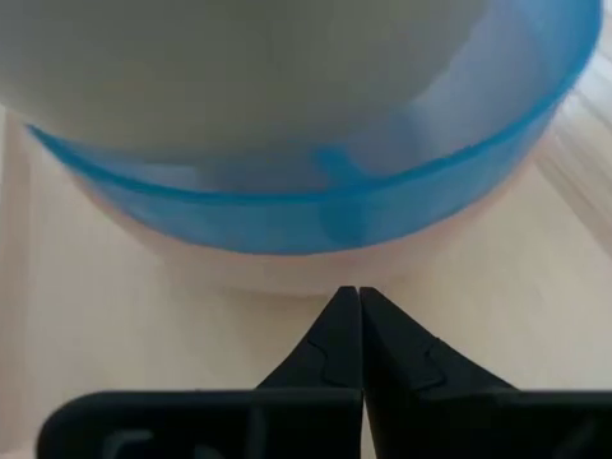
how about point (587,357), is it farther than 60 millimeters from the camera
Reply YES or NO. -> YES
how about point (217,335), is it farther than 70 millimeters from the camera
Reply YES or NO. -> YES
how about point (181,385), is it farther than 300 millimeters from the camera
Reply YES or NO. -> NO
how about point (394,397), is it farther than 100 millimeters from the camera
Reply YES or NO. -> NO
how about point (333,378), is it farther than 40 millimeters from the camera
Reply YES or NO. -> YES
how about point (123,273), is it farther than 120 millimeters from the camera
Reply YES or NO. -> YES
